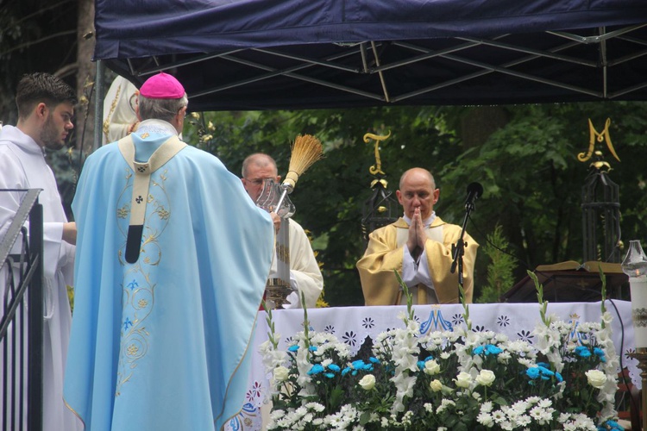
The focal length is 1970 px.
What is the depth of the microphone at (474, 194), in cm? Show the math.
Edge pixels: (473, 181), (473, 204)
Real span parallel to the image plane ≈ 12.7 cm
Span in pixels = 204 − 181 = 23 px
Depth = focal length × real span ÷ span in pixels = 1970 × 12.7 ÷ 23 = 1087.8 cm
